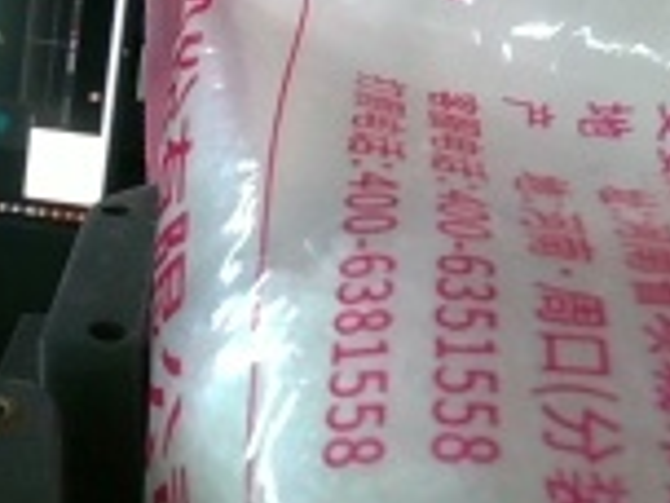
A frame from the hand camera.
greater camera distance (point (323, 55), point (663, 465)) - point (323, 55)
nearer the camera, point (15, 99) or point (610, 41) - point (610, 41)
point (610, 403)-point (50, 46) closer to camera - point (610, 403)
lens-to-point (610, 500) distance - 70 mm
